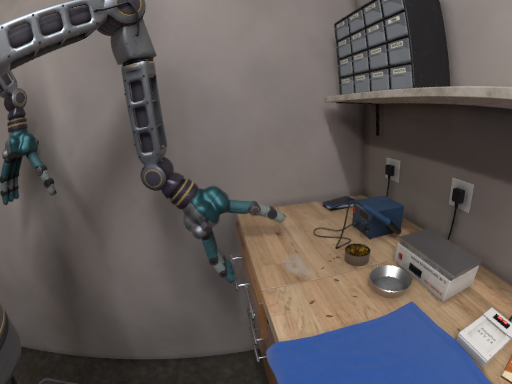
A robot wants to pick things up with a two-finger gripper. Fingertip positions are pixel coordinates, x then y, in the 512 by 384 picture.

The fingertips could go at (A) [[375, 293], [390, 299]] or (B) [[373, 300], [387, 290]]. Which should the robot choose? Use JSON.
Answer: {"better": "B", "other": "too_narrow"}

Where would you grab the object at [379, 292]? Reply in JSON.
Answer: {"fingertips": [[367, 290], [406, 296]]}

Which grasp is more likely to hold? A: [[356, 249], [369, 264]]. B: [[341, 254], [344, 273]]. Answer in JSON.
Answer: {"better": "A", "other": "slips"}

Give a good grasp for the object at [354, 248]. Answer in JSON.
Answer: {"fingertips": [[340, 255], [373, 258]]}

